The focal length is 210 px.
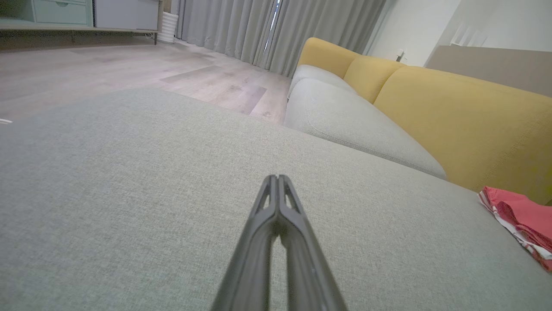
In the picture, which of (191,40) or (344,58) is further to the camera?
(191,40)

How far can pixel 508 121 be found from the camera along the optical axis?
61.9 centimetres

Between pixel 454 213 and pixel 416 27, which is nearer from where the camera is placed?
pixel 454 213

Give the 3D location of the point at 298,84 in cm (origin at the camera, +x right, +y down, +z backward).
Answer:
(15.2, -54.0, -142.0)

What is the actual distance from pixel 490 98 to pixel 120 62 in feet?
7.374

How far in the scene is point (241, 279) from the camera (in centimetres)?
5.5

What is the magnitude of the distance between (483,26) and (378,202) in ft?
6.851

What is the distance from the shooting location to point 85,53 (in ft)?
5.055

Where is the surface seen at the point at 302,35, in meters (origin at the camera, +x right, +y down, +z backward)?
(0.416, -2.007, -3.226)

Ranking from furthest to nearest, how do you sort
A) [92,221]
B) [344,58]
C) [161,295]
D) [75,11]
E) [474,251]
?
[344,58]
[75,11]
[474,251]
[92,221]
[161,295]

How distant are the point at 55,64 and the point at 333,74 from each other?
230.9cm

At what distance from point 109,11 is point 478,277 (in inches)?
104.45

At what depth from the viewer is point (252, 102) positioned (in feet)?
5.841

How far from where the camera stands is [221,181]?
0.801 feet

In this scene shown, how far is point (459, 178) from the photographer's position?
28.33 inches

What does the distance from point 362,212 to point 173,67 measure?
220.1 centimetres

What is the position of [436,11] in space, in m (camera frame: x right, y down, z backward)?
(1.340, -1.283, -1.670)

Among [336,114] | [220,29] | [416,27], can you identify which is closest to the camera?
[336,114]

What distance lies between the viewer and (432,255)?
0.811ft

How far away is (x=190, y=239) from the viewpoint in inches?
7.06

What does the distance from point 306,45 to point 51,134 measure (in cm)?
285.8

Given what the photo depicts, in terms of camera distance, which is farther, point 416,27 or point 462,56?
point 416,27

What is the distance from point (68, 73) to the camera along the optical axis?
1.188 metres
